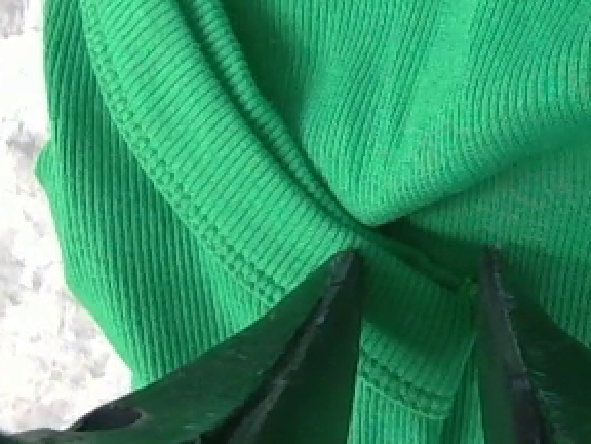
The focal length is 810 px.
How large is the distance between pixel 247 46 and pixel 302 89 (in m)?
0.014

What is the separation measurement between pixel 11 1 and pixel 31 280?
2.93 inches

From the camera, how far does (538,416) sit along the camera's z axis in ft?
0.248

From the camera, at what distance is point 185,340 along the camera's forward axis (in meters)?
0.170

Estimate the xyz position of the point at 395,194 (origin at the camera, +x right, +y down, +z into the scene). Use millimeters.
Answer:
(17, -5, 136)

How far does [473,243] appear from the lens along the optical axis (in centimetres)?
13.9

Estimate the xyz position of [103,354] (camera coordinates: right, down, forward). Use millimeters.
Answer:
(-49, 34, 227)

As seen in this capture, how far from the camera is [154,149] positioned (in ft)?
0.518

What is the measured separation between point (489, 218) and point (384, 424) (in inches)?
1.80

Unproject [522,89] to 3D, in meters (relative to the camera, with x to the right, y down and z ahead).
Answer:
(0.033, -0.019, 0.112)

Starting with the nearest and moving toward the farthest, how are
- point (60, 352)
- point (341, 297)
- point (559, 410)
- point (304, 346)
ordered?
point (559, 410) < point (304, 346) < point (341, 297) < point (60, 352)

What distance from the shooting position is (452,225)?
0.140 m

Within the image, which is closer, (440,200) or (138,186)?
(440,200)

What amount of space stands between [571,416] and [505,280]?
5.2cm

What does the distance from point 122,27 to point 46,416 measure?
5.40 inches

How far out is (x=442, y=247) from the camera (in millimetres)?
143

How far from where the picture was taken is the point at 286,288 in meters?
0.154

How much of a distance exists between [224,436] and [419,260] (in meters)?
0.077

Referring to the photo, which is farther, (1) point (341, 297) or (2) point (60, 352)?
(2) point (60, 352)

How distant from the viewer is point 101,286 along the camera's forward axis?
169mm

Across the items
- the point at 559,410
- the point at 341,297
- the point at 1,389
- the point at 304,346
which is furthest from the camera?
the point at 1,389

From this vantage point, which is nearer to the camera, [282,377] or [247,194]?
[282,377]

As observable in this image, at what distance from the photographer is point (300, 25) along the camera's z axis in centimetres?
15.1
